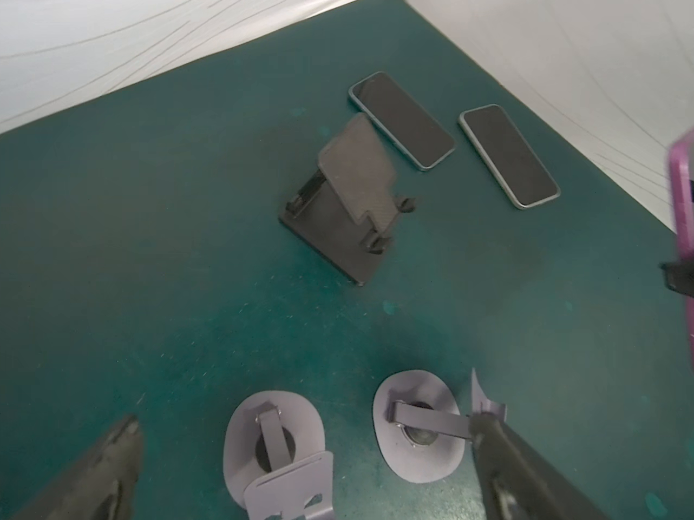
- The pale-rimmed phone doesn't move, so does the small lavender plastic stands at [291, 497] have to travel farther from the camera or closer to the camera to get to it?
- farther
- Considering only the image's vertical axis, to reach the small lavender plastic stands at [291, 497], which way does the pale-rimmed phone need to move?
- down
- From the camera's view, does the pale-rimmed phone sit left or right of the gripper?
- right
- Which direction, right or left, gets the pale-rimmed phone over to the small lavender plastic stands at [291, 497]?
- left
